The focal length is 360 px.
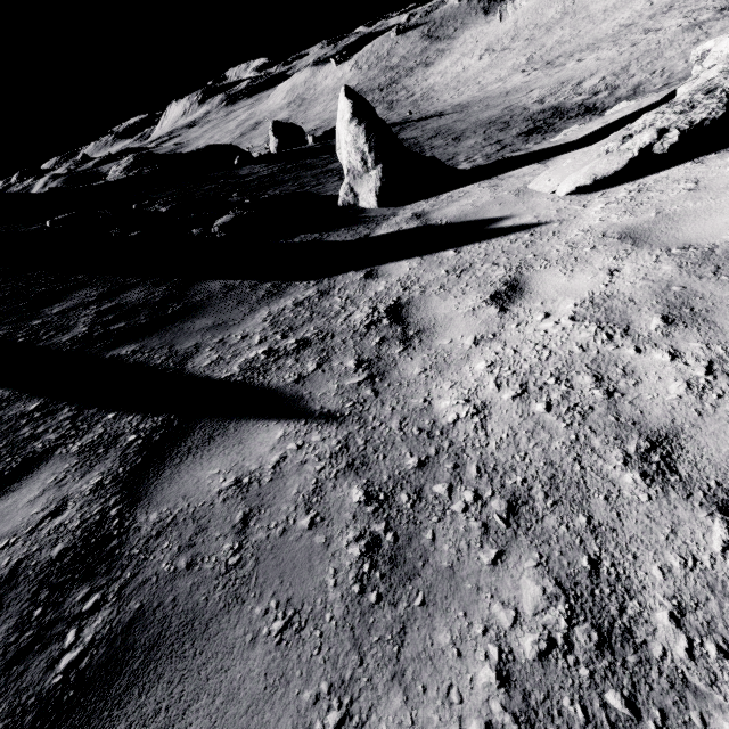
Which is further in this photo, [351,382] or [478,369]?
[351,382]

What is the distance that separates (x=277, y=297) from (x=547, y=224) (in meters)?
3.47

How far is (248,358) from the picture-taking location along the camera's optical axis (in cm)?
347

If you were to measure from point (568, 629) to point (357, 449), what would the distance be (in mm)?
1245

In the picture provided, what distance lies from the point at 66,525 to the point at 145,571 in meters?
0.71

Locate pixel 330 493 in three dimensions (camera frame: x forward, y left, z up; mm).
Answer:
(1932, 178, -685)

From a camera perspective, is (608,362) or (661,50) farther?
(661,50)

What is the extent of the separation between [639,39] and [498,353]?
3915 centimetres

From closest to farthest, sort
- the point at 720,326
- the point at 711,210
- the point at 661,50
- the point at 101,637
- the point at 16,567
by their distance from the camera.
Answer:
the point at 101,637
the point at 16,567
the point at 720,326
the point at 711,210
the point at 661,50

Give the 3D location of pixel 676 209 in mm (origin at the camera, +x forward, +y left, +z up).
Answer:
(3289, -2811, 1403)

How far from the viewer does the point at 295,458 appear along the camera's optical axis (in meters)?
2.19

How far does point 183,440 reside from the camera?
2.54m

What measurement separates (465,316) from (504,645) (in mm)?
2397

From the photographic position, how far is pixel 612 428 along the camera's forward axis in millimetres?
1807

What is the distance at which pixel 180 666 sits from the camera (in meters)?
1.38

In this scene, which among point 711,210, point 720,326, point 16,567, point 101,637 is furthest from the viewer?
point 711,210

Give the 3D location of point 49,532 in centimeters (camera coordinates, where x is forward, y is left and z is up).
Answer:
(202, 175, -93)

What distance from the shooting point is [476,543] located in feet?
5.20

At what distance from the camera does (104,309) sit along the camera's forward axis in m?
5.17

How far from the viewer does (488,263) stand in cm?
393

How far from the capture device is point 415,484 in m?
1.90

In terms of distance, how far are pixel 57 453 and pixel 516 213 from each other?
560 cm
